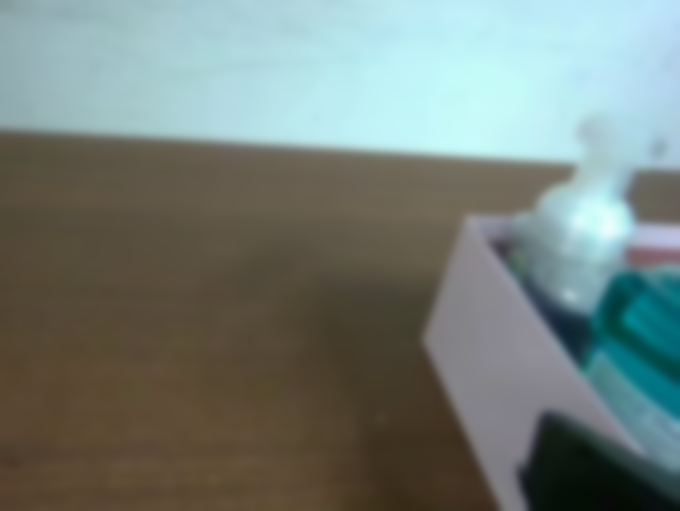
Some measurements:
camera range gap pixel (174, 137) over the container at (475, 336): 26.0 cm
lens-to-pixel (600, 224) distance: 29.1 cm
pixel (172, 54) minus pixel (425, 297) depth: 10.9 cm
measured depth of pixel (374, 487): 30.0 cm
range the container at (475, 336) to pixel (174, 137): 38.9 cm
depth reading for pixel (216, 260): 43.4 cm
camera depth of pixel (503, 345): 31.1 cm
